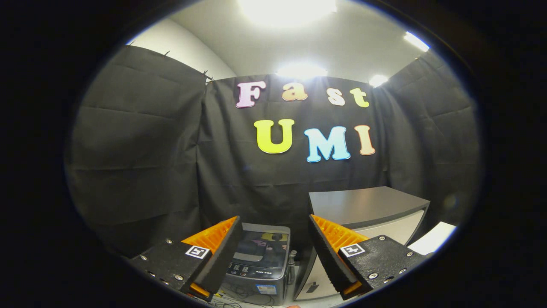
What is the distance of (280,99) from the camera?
1125 millimetres

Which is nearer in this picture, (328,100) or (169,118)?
(169,118)

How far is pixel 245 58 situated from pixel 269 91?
1650 mm

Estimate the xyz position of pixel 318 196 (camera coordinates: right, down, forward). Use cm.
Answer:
(14.6, 15.0, 47.3)

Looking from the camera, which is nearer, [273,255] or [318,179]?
[273,255]

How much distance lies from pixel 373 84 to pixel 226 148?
169.1 cm

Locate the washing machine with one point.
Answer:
(258, 265)

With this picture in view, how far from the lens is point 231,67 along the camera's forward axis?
80.16 inches

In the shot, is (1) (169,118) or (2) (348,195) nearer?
(2) (348,195)

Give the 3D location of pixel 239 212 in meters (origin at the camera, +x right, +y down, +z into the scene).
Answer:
(-0.290, 0.468, 0.980)

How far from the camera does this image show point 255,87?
1127mm

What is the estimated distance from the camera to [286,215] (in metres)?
1.000

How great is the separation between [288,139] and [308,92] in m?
0.557

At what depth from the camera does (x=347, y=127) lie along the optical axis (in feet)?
3.404

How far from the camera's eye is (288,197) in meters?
1.020

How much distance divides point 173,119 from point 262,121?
2.320 ft

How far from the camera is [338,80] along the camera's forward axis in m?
1.138

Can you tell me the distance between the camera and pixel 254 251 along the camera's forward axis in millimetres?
434
